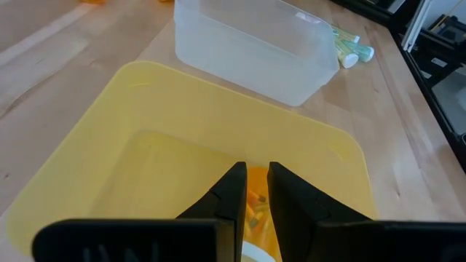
what depth is the yellow bin seen at (x=131, y=116) at
Options: 0.139 metres | 0.276 metres | 0.196 metres
Answer: 0.196 metres
vertical offset of the yellow bin seen at (x=131, y=116) from the tool axis in the tool frame, in m?
Answer: 0.002 metres up
From the wrist camera view, is the yellow bin seen at (x=131, y=116) on the gripper's left side?
Options: Yes | No
Answer: Yes
